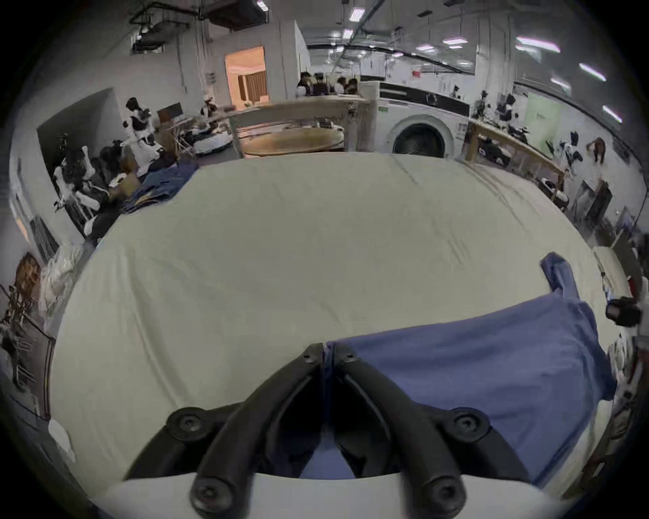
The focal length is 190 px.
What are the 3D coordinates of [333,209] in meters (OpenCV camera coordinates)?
(0.017, -0.096, 0.356)

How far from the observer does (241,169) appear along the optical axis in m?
0.529

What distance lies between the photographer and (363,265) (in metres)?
0.265

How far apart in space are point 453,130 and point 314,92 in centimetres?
166.6

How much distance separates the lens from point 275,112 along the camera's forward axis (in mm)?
833

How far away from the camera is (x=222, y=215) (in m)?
0.358

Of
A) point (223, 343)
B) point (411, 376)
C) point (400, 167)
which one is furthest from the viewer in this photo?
point (400, 167)

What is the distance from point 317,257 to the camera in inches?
10.90

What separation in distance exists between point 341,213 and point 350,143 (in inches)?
44.95

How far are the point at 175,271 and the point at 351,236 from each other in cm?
29.9

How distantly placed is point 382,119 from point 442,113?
14.28 inches

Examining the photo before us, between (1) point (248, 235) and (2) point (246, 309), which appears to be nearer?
(2) point (246, 309)

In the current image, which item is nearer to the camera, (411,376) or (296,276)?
(411,376)

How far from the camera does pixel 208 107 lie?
201.0 centimetres

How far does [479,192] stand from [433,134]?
2.316 ft

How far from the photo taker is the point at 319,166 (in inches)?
19.94

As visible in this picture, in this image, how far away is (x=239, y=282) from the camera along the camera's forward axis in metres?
0.248

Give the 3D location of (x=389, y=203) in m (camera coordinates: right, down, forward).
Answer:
(0.131, -0.115, 0.368)

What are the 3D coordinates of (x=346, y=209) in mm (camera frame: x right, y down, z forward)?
(42, -95, 355)

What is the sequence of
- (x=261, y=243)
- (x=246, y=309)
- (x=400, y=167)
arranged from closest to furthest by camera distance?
(x=246, y=309), (x=261, y=243), (x=400, y=167)

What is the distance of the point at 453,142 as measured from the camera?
2.793ft

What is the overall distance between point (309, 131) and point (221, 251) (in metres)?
1.507
